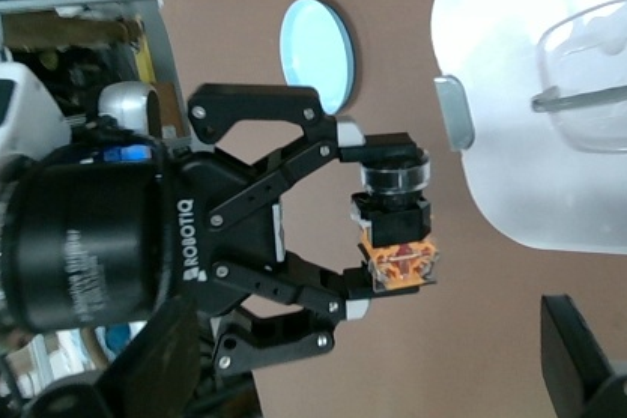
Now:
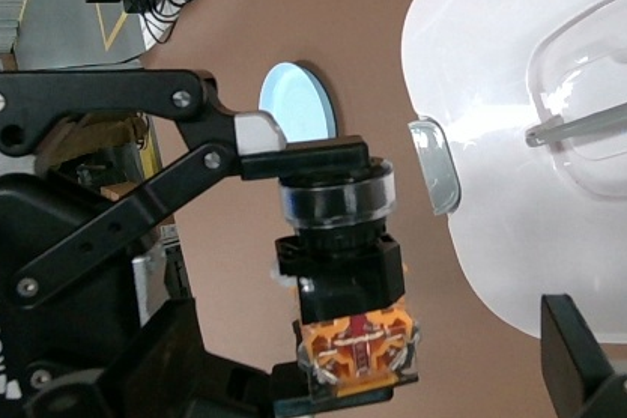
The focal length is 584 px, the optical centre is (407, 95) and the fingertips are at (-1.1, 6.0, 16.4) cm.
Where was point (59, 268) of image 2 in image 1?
[235, 210]
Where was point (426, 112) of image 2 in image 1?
[450, 71]
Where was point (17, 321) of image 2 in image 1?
[205, 237]
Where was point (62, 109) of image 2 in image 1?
[238, 117]
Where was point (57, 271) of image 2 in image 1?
[234, 212]
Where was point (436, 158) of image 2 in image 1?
[456, 108]
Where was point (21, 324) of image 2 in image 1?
[208, 239]
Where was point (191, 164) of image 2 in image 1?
[312, 153]
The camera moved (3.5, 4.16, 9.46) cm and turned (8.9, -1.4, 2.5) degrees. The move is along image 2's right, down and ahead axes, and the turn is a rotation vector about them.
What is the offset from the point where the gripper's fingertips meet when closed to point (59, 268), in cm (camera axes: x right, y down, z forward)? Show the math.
In image 1: (235, 210)
Lens distortion: small
With the camera's turn undone = (235, 210) rotated by (-8.9, 1.4, -2.5) degrees = (250, 314)
Parallax in x = 250 − 59 = 191 px
Pixels from centre = 250 − 407 = -157 px
Depth = (focal length × move right − pixels from centre × move ahead) / parallax = (584 × 3.5 − (-157) × 9.46) / 191 = (2044 − (-1485.22)) / 191 = 3529.22 / 191 = 18.5 cm
Right of the camera ≈ -11.2 cm
Down from the camera ≈ 5.5 cm
Offset = (right, down, depth) − fingertips = (-11.2, 5.5, 18.5) − (-1.1, 6.0, 16.4) = (-10.1, -0.5, 2.1) cm
Between the fingers? no
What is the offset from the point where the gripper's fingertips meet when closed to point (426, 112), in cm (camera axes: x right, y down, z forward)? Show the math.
In image 1: (450, 71)
Lens distortion: small
With the camera's turn undone = (450, 71) rotated by (-8.9, 1.4, -2.5) degrees = (466, 160)
Parallax in y = 160 − 112 = 48 px
Pixels from centre = 160 − 95 = 65 px
Depth = (focal length × move down − pixels from centre × move ahead) / parallax = (584 × 4.16 − 65 × 9.46) / 48 = (2429.44 − 614.9) / 48 = 1814.54 / 48 = 37.8 cm
Right of the camera = (x − centre x) × depth / focal length = (426 − 407) × 37.8 / 584 = 1.2 cm
Down from the camera = (y − centre y) × depth / focal length = (112 − 95) × 37.8 / 584 = 1.1 cm
Offset = (right, down, depth) − fingertips = (1.2, 1.1, 37.8) − (-1.1, 6.0, 16.4) = (2.3, -4.9, 21.4) cm
Between the fingers? no
